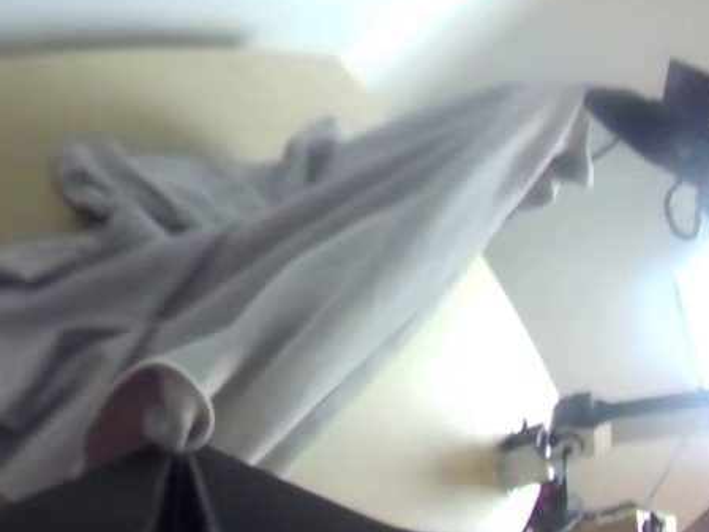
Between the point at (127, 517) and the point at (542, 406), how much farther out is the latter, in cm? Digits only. 80.6
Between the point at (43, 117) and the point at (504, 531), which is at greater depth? point at (504, 531)
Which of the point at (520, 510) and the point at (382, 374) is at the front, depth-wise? point at (382, 374)
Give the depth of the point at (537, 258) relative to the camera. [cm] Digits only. 158.2
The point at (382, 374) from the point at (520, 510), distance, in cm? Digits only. 30.9
